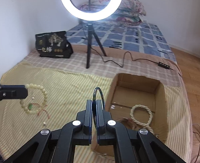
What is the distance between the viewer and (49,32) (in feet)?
1.545

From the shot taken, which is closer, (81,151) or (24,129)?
(81,151)

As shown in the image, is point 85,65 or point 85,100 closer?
point 85,100

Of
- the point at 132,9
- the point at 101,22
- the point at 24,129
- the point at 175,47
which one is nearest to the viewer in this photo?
the point at 24,129

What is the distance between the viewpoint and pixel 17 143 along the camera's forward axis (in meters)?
0.214

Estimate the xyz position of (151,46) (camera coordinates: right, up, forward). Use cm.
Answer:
(38.1, 25.1, 66.3)

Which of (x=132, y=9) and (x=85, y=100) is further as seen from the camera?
(x=132, y=9)

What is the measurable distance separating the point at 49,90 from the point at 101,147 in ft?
0.940

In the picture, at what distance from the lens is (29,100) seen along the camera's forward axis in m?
0.341

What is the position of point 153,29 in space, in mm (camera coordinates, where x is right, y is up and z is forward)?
(662, 612, 1005)

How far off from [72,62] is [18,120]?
380 millimetres

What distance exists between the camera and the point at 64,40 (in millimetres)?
481

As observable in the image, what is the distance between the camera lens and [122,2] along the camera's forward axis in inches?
31.72

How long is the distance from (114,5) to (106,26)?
2.499 feet

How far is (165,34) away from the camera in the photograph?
1.260 meters

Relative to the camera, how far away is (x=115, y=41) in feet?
2.350

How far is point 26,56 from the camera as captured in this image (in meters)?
0.587

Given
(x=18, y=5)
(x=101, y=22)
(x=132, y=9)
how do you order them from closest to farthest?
(x=18, y=5) < (x=132, y=9) < (x=101, y=22)

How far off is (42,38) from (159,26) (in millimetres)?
1552

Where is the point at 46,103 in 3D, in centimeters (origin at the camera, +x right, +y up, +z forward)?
(-19.4, -8.5, 33.3)

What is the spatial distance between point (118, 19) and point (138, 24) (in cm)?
23.1

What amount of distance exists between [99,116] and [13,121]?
1.292ft

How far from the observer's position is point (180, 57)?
1.148 meters
